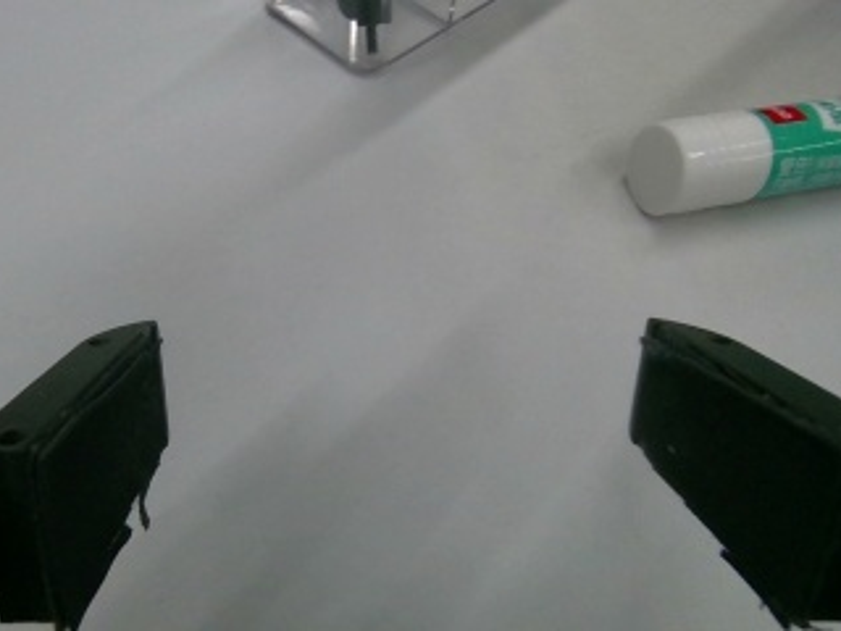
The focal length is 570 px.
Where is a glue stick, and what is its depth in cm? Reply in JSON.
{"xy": [726, 159], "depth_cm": 14.8}
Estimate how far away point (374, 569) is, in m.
0.12
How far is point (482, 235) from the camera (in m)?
0.16
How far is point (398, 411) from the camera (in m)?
0.14
